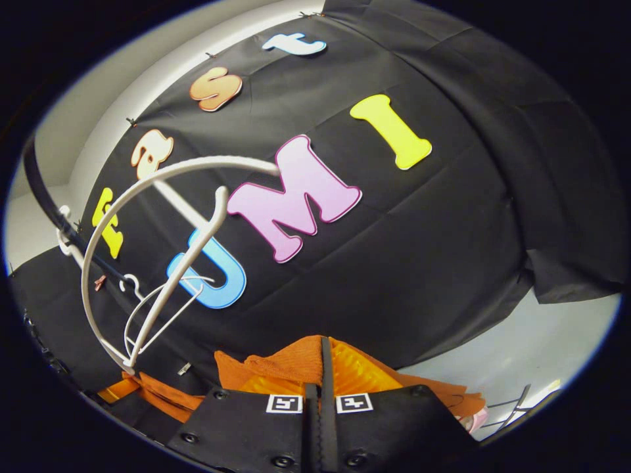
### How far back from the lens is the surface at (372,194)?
54.8 cm

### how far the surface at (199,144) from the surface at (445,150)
79.8 cm

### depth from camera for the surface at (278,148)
55.2 cm

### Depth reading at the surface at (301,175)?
55.0 cm

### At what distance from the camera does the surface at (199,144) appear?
56.6 cm

